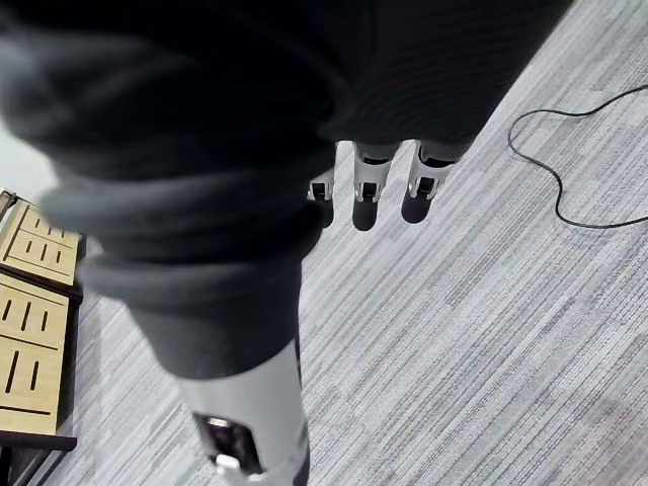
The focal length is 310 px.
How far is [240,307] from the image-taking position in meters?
0.077

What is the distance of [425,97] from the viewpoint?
81 millimetres

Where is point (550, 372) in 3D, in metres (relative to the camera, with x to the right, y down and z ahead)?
(0.389, 0.194, 0.505)

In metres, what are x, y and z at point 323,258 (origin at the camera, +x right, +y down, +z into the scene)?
(0.022, 0.010, 0.850)

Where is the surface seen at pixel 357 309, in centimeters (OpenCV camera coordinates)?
(10.1, 13.0, 73.3)

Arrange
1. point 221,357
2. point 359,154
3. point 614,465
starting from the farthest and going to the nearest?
point 614,465, point 359,154, point 221,357

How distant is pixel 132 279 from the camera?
2.80 inches

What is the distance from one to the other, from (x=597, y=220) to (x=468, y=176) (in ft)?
0.880

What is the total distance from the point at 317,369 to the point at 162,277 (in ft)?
2.292

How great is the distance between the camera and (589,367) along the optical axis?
0.483m

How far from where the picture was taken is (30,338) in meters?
1.225

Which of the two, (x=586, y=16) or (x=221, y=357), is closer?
(x=221, y=357)

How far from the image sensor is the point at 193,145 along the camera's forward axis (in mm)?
54

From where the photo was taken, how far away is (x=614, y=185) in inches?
22.72

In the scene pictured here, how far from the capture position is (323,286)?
2.665 feet

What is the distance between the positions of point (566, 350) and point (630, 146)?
43.5 cm

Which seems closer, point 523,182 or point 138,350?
point 523,182

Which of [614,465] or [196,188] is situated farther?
[614,465]

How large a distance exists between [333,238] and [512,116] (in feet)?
1.773

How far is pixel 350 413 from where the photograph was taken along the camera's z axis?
24.96 inches

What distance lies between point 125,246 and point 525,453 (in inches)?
25.06

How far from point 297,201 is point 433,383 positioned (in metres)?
0.613

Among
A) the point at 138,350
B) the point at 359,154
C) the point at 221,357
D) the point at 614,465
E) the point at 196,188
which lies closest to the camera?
the point at 196,188
